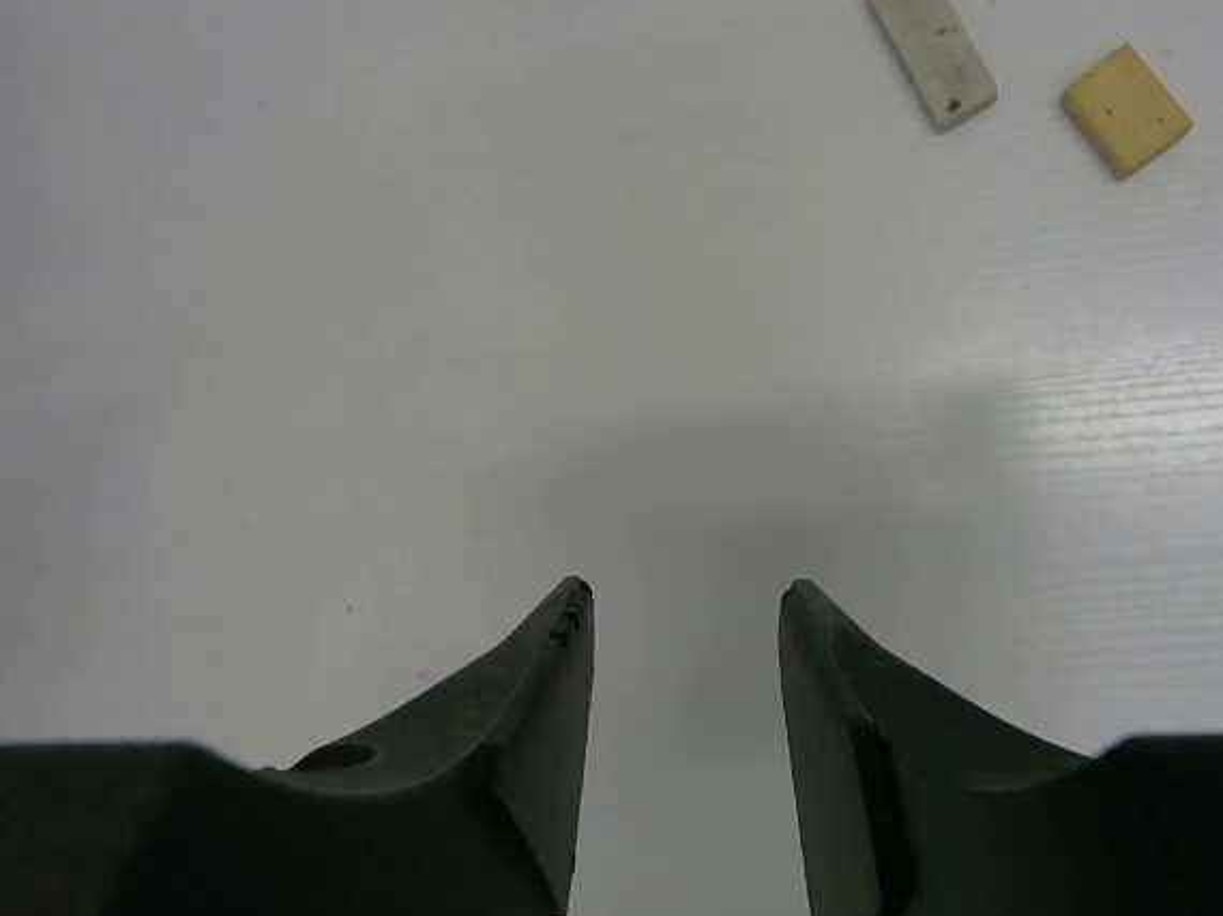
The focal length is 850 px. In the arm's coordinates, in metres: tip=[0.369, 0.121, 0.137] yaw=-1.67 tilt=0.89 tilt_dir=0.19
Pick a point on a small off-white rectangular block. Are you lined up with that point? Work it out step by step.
Small off-white rectangular block: pixel (917, 16)
Where the gripper would land, going straight down: (832, 534)
Error right in the picture ≈ 0.032 m
Error up in the picture ≈ 0.166 m
Picture right, in the arm's axes = (cos(yaw), sin(yaw)) = (cos(-1.67), sin(-1.67)) = (-0.099, -0.995)
Picture up, in the arm's axes = (-sin(yaw), cos(yaw)) = (0.995, -0.099)
Move = error right × picture right + error up × picture up = 0.032 × (-0.099, -0.995) + 0.166 × (0.995, -0.099) = (0.162, -0.048) m
Target = tip + move = (0.369, 0.121) + (0.162, -0.048) = (0.531, 0.073) m
Length of the move = √(0.162² + (-0.048)²) = 0.169 m
Lined up (within 0.02 m)? 0.169 ≥ 0.02, so no
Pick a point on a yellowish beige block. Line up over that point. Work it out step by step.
Yellowish beige block: pixel (1118, 106)
Where the gripper would land, going straight down: (832, 534)
Error right in the picture ≈ 0.090 m
Error up in the picture ≈ 0.129 m
Picture right, in the arm's axes = (cos(yaw), sin(yaw)) = (cos(-1.67), sin(-1.67)) = (-0.099, -0.995)
Picture up, in the arm's axes = (-sin(yaw), cos(yaw)) = (0.995, -0.099)
Move = error right × picture right + error up × picture up = 0.090 × (-0.099, -0.995) + 0.129 × (0.995, -0.099) = (0.119, -0.102) m
Target = tip + move = (0.369, 0.121) + (0.119, -0.102) = (0.488, 0.019) m
Length of the move = √(0.119² + (-0.102)²) = 0.157 m
Lined up to begin with (within 0.02 m)? 0.157 ≥ 0.02, so no
